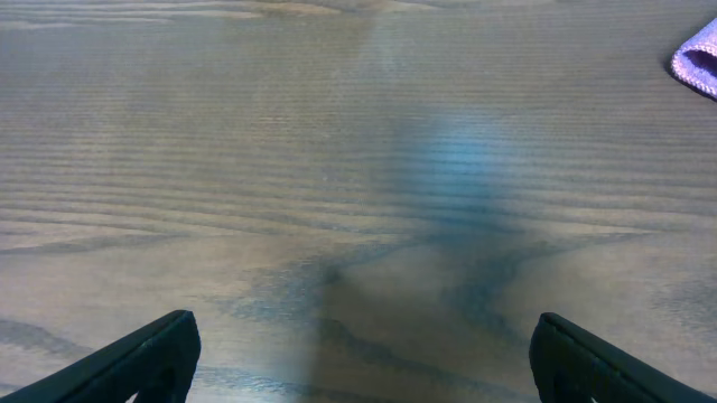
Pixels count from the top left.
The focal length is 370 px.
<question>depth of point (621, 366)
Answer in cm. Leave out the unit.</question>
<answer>6.5</answer>
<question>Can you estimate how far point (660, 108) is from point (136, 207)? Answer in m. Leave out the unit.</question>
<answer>0.321</answer>
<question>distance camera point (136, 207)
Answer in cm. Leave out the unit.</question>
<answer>21.4</answer>
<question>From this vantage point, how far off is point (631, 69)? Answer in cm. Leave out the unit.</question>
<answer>23.2</answer>
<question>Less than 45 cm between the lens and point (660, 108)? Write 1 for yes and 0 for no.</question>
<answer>1</answer>
